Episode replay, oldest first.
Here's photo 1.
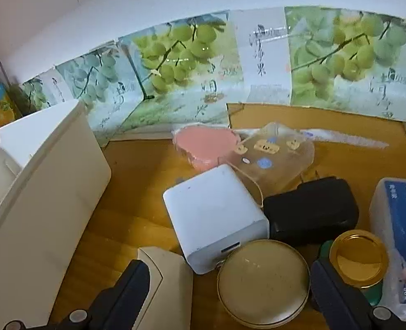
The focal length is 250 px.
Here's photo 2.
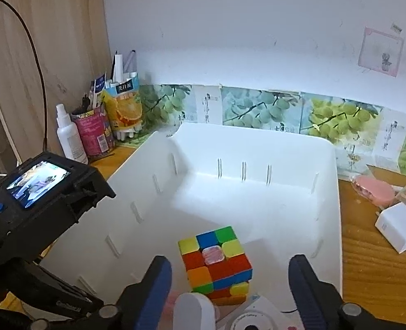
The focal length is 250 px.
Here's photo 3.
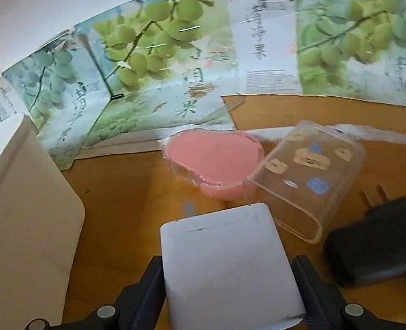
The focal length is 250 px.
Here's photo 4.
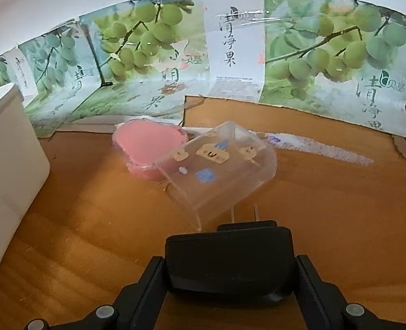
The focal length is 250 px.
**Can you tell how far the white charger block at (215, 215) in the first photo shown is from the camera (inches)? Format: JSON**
{"estimate_in": 5.9}

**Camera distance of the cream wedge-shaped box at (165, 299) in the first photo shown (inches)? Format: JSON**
{"estimate_in": 4.9}

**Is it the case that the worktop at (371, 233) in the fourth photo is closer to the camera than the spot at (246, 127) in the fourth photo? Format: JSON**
{"estimate": true}

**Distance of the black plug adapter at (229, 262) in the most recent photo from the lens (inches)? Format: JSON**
{"estimate_in": 3.9}

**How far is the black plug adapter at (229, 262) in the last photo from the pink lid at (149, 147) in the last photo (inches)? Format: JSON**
{"estimate_in": 4.2}

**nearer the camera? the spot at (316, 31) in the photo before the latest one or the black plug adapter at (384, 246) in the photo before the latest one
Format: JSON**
{"estimate": "black plug adapter at (384, 246) in the photo before the latest one"}

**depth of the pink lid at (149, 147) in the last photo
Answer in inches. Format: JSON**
{"estimate_in": 7.0}

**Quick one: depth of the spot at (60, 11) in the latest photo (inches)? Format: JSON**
{"estimate_in": 9.7}

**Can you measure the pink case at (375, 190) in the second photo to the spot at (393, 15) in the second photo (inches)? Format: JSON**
{"estimate_in": 11.6}

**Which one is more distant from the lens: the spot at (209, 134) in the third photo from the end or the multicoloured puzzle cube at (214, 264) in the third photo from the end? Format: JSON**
{"estimate": "spot at (209, 134) in the third photo from the end"}

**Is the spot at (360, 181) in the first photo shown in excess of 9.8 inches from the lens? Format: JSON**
{"estimate": false}

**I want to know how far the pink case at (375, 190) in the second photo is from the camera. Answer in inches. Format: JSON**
{"estimate_in": 12.5}

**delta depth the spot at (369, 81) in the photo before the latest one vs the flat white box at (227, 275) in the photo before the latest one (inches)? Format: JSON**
{"estimate_in": 4.4}

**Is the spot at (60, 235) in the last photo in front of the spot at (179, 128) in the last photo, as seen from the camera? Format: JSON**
{"estimate": true}

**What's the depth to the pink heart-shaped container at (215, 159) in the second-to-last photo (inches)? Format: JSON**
{"estimate_in": 6.3}

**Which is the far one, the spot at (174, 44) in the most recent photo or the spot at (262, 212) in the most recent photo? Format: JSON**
{"estimate": "spot at (174, 44) in the most recent photo"}

